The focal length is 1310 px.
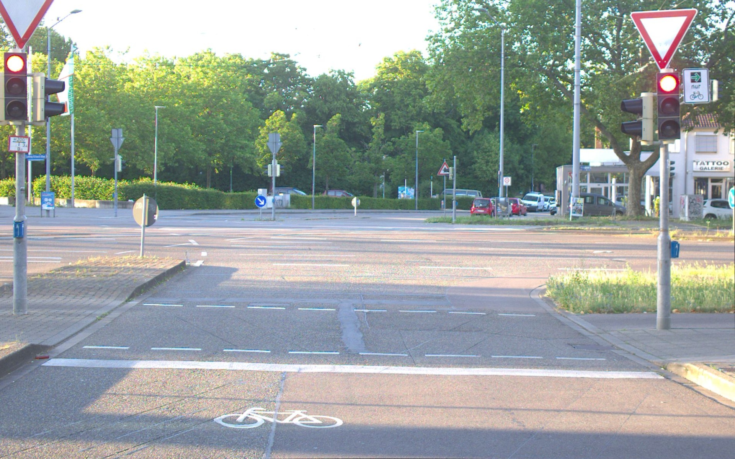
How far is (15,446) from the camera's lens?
7878 mm

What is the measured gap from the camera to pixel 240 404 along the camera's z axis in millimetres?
9729

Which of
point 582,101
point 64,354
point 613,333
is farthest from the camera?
point 582,101

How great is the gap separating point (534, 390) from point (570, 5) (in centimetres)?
5902

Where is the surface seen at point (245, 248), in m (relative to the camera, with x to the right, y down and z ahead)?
(-2.84, 0.55, 31.29)

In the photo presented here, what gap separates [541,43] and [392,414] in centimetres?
6060

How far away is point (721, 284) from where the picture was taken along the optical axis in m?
21.4

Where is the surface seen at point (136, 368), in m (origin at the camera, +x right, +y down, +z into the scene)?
(-2.00, 1.25, 11.48)

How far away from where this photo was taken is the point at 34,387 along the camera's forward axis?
33.4ft

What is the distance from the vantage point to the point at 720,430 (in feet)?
29.2

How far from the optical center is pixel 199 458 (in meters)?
7.66

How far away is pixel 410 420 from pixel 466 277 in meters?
15.2

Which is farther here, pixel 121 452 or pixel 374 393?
pixel 374 393

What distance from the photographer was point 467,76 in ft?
231

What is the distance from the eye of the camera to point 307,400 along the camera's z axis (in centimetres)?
1008

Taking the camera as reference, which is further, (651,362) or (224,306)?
(224,306)

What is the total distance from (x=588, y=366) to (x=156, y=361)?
4134 mm

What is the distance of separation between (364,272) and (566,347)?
10.8 m

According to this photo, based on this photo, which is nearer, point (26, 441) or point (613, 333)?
point (26, 441)

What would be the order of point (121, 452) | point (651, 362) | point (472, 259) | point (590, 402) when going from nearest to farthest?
point (121, 452)
point (590, 402)
point (651, 362)
point (472, 259)

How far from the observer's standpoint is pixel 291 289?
20236mm

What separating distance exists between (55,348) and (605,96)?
5755 centimetres

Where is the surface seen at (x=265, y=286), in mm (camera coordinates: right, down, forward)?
(-1587, 970, 20838)
